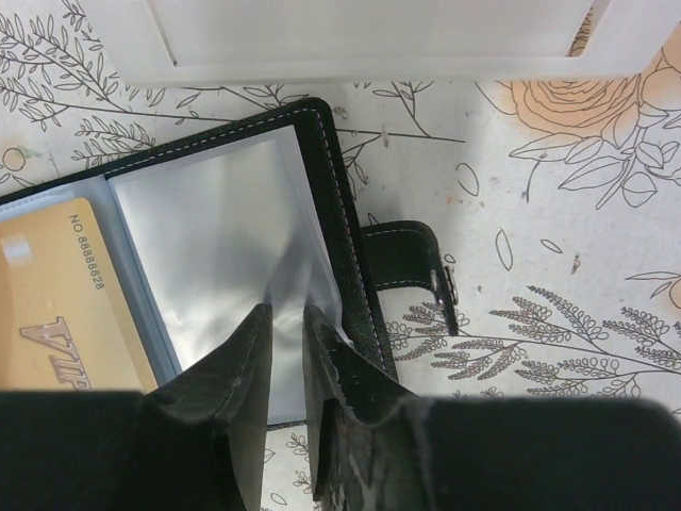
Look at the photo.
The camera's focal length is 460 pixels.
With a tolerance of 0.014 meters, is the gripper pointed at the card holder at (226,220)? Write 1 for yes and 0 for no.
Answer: 0
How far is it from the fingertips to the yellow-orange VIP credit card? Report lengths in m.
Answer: 0.083 meters
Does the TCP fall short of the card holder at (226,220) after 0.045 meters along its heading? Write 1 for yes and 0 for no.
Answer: 0
